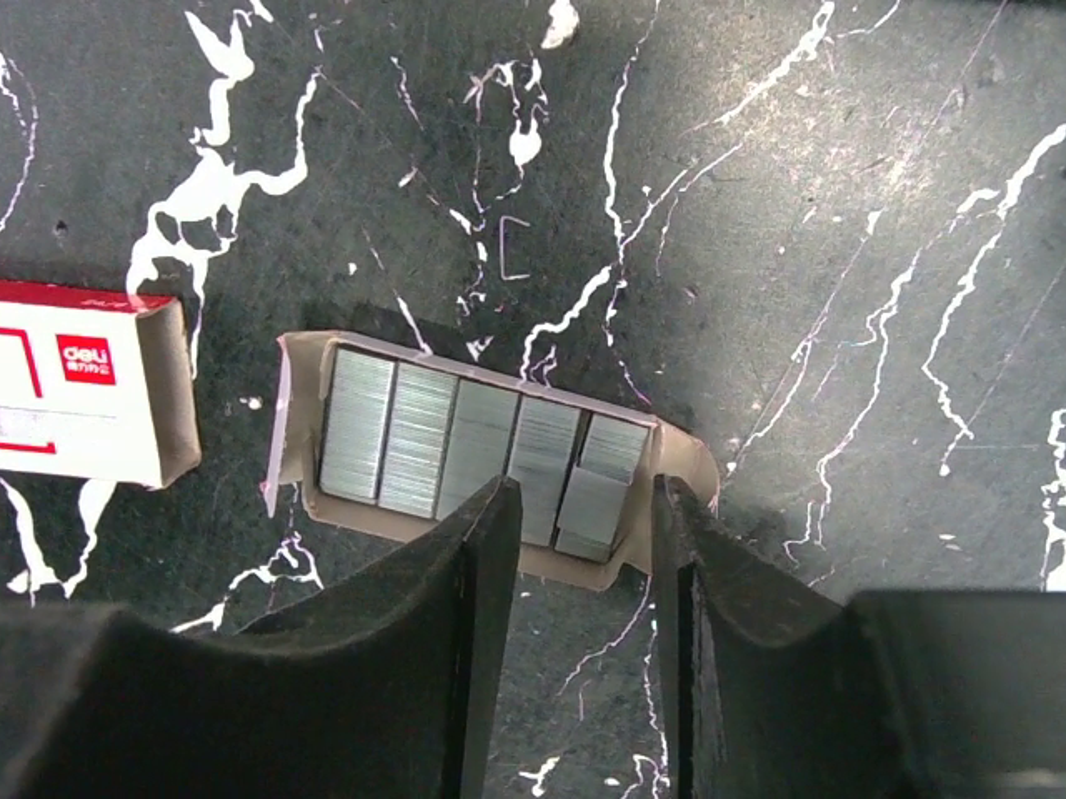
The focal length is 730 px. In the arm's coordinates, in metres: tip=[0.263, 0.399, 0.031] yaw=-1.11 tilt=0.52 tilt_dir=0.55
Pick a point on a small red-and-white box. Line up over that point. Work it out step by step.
Small red-and-white box: at (50, 365)
Where the gripper would land: (583, 478)
Error right in the picture ≈ -0.101 m
Error up in the picture ≈ 0.028 m
Picture right, in the arm's axes = (cos(yaw), sin(yaw)) = (cos(-1.11), sin(-1.11)) = (0.445, -0.896)
Picture up, in the arm's axes = (-sin(yaw), cos(yaw)) = (0.896, 0.445)
Move = error right × picture right + error up × picture up = -0.101 × (0.445, -0.896) + 0.028 × (0.896, 0.445) = (-0.020, 0.103) m
Goal = tip + move = (0.263, 0.399) + (-0.020, 0.103) = (0.243, 0.502) m
Distance to move = √((-0.020)² + 0.103²) = 0.105 m
Lined up to begin with (within 0.02 m)? 0.105 ≥ 0.02, so no
